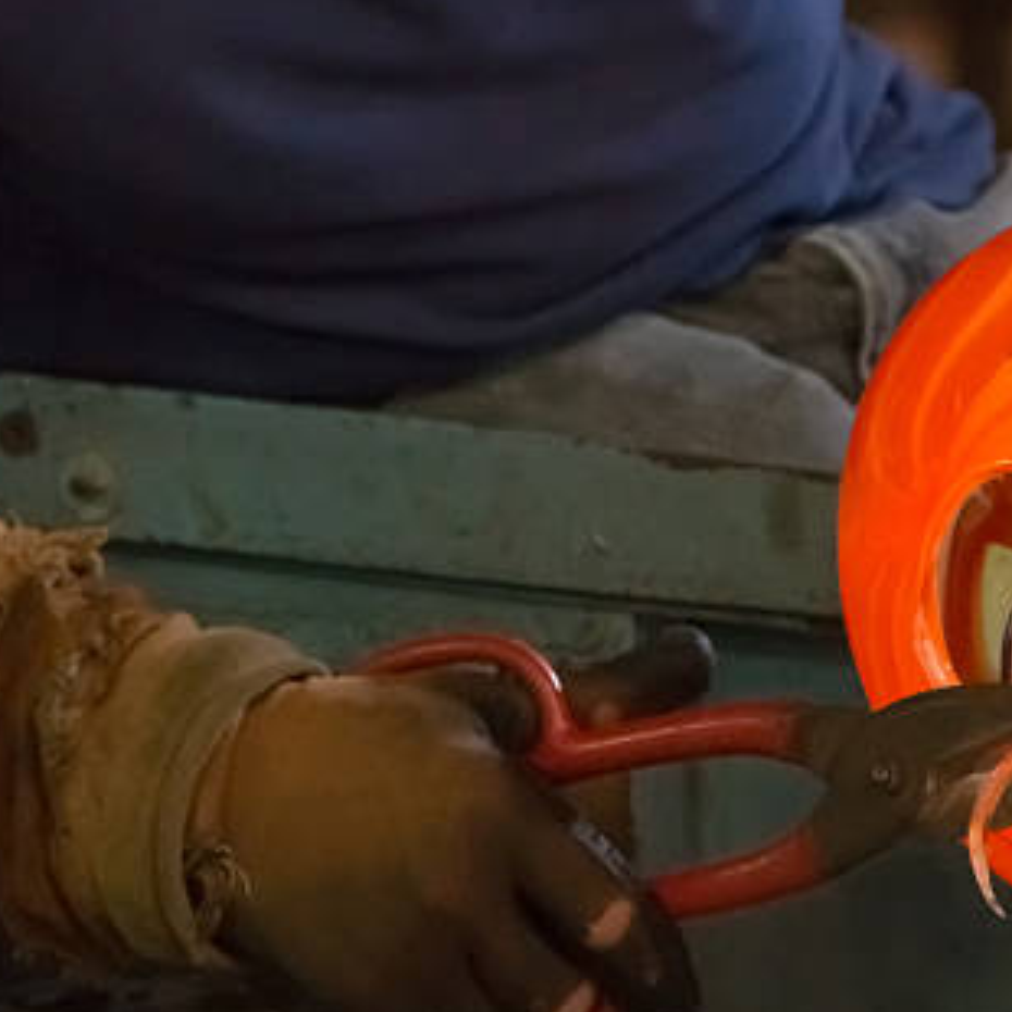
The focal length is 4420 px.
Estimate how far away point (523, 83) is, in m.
1.673
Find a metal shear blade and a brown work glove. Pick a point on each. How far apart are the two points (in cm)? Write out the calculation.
Metal shear blade: at (941, 765), depth ≈ 119.9 cm
Brown work glove: at (442, 863), depth ≈ 127.0 cm
Offset in the image plane ≈ 14.1 cm
Depth offset = 127.0 - 119.9 = 7.1 cm
Total distance = √(offset in the image plane² + depth offset²) = √(14.1² + 7.1²) = 15.8 cm
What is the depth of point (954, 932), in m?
1.451
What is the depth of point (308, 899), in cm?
129.5
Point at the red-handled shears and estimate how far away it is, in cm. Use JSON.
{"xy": [817, 739], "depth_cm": 126.2}
